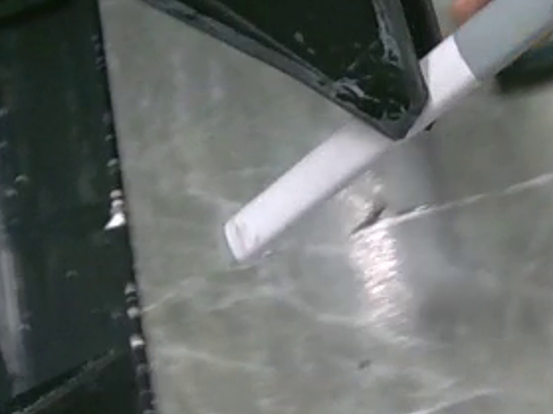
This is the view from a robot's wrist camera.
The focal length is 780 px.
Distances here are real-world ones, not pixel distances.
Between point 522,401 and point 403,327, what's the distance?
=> 5.6cm
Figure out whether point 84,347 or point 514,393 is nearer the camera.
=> point 514,393
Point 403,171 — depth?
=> 32.5cm
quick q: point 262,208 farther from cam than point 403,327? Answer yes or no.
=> no
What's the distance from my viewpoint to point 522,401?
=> 28.6cm
